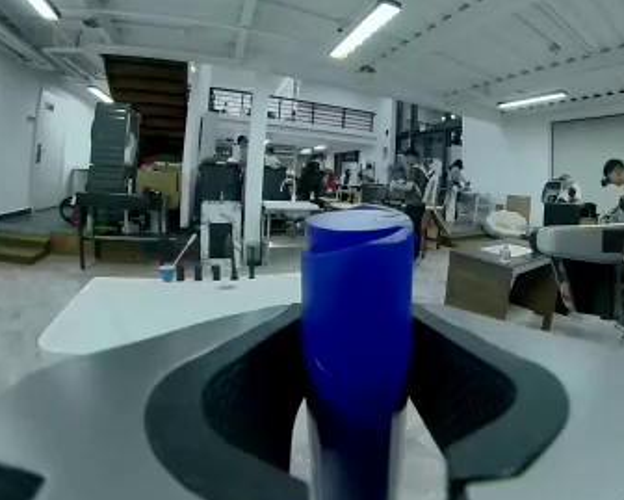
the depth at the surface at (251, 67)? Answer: 3.28 m
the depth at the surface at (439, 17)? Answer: 1.94 m
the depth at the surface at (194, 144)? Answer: 3.88 m
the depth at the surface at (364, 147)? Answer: 5.73 m
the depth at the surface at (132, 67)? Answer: 3.29 m
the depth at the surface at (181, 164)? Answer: 4.02 m
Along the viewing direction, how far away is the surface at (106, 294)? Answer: 1.39 m
